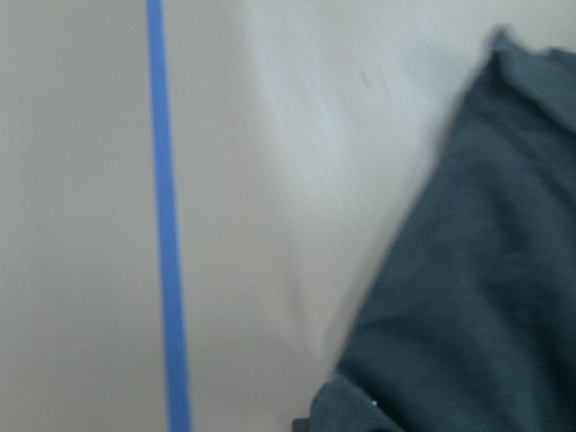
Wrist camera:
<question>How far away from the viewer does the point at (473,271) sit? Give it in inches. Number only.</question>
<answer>8.1</answer>
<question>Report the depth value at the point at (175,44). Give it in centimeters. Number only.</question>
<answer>25.6</answer>
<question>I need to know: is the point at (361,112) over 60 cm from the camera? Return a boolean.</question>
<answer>false</answer>
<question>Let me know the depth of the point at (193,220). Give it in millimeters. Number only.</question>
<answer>217</answer>
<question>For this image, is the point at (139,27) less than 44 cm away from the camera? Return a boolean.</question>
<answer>true</answer>
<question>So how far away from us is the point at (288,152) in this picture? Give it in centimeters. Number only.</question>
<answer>23.2</answer>
